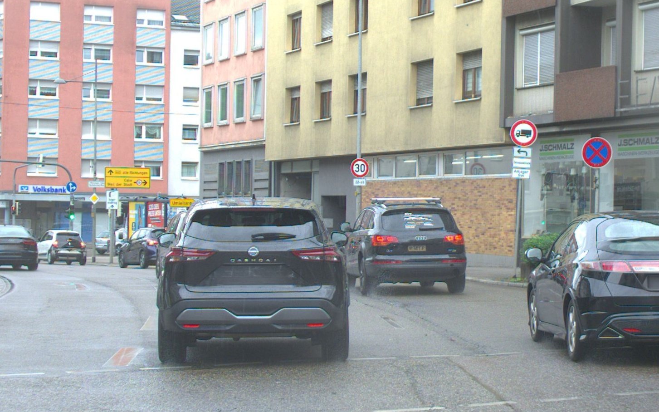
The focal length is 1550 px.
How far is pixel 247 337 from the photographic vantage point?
1385 cm

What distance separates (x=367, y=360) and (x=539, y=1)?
1050 inches

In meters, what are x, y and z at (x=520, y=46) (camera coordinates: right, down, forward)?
(5.11, -4.26, 41.58)

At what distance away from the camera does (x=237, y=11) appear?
223 ft

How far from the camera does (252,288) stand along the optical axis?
45.6 feet

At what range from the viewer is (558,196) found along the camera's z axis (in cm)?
4170

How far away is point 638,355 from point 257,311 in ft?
11.2

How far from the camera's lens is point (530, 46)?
41545mm

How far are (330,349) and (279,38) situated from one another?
4880cm

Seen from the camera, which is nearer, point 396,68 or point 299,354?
point 299,354

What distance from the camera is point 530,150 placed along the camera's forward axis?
1660 inches

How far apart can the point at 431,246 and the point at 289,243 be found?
46.2 ft

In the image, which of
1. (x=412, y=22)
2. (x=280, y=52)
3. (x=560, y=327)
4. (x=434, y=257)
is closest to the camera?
(x=560, y=327)

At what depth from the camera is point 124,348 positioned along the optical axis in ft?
55.1

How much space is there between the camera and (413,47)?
48.6m

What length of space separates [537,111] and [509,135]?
149 centimetres

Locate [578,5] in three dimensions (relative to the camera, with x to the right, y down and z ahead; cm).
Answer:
(622, -498, 3876)

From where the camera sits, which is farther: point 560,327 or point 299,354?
point 560,327

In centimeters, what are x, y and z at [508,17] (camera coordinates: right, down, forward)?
(489, -514, 4255)

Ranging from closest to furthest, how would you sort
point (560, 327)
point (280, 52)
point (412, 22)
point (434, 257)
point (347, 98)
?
point (560, 327), point (434, 257), point (412, 22), point (347, 98), point (280, 52)

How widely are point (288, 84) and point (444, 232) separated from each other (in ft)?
107

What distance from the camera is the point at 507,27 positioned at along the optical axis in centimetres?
4263
